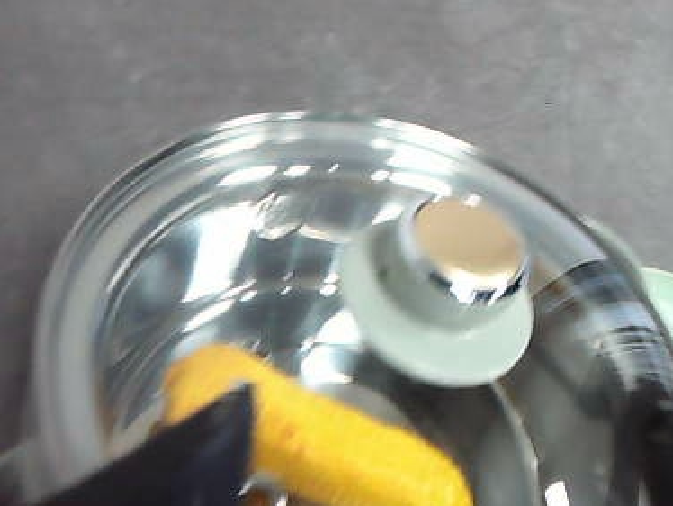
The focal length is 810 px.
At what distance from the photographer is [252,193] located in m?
0.345

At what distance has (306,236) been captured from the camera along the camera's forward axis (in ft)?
1.188

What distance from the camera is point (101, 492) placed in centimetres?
9.8

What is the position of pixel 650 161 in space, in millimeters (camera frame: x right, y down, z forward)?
(273, -80, 685)

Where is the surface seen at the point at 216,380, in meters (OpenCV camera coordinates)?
(-0.042, 0.045, 0.300)

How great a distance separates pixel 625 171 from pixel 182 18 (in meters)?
0.373

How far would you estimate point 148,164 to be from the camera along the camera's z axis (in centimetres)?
31.6

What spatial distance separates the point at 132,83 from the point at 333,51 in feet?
0.556

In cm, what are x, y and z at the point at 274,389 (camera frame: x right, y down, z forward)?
(-2.3, 5.1, 31.0)

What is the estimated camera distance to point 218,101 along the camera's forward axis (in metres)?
0.578

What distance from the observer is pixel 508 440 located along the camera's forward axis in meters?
0.374

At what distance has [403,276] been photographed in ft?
0.838

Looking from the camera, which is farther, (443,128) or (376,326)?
(443,128)

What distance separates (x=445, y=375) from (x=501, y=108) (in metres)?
0.462

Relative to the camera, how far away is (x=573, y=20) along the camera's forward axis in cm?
81.9

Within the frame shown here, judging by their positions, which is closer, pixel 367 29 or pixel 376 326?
pixel 376 326

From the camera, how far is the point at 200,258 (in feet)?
1.105

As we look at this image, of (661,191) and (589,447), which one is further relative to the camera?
(661,191)

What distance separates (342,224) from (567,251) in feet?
0.336

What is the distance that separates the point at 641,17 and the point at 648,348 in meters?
0.661

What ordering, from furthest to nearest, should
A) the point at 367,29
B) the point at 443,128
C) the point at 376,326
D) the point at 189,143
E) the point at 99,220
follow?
1. the point at 367,29
2. the point at 443,128
3. the point at 189,143
4. the point at 99,220
5. the point at 376,326

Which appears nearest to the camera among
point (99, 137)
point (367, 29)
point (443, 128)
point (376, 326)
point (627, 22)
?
point (376, 326)

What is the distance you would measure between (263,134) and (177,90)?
24.7 cm
